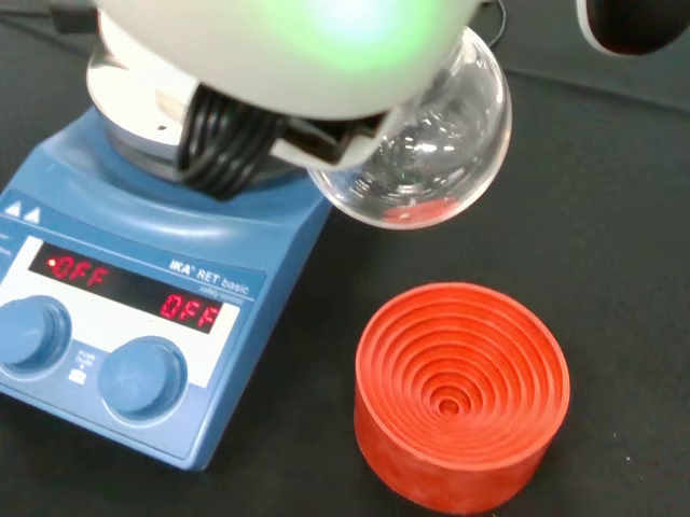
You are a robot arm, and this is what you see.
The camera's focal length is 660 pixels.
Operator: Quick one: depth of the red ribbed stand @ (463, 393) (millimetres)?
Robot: 334mm
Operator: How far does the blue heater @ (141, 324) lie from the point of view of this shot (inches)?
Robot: 12.4in
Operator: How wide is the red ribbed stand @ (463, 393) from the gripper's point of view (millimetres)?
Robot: 92mm
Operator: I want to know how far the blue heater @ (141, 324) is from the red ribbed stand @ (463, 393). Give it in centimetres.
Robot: 16.2cm
